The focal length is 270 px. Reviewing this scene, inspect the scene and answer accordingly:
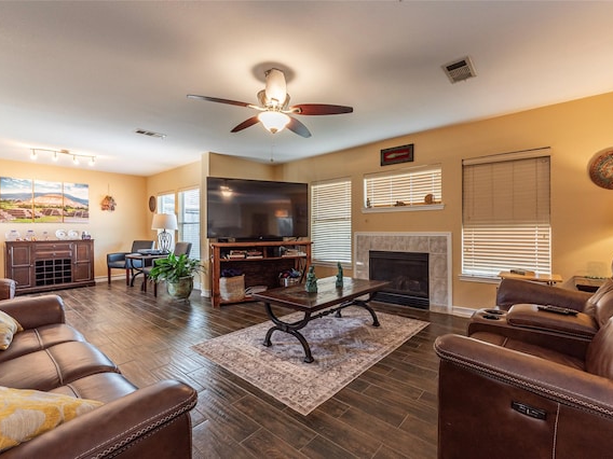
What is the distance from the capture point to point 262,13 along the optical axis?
171 centimetres

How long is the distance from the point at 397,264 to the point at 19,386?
395cm

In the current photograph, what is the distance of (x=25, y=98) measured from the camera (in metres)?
2.86

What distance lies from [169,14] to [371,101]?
1920mm

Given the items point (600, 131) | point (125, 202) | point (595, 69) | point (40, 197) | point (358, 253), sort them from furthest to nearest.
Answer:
point (125, 202) > point (40, 197) > point (358, 253) > point (600, 131) > point (595, 69)

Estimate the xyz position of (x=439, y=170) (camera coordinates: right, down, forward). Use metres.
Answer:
(1.86, -0.82, 3.73)

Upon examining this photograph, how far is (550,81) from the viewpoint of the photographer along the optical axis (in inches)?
95.8

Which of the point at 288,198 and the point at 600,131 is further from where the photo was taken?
the point at 288,198

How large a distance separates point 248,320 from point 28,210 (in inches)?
212

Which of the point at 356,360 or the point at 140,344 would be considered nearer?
the point at 356,360

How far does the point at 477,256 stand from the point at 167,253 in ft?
18.5

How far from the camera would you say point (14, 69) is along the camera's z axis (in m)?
2.34

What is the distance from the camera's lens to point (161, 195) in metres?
6.55

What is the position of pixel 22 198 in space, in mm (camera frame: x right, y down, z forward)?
(-5516, -601, 5519)

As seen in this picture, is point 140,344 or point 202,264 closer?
point 140,344

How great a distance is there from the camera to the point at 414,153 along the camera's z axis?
154 inches

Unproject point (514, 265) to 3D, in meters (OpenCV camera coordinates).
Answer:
(2.52, 0.43, 3.21)

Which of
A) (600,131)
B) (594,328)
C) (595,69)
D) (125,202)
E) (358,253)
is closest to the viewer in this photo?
(594,328)

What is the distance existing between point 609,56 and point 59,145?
6.76 meters

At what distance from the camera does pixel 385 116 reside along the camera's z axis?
3.26 meters

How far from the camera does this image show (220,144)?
4.40 meters

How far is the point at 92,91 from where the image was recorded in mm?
2697

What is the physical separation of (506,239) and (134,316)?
4.88 metres
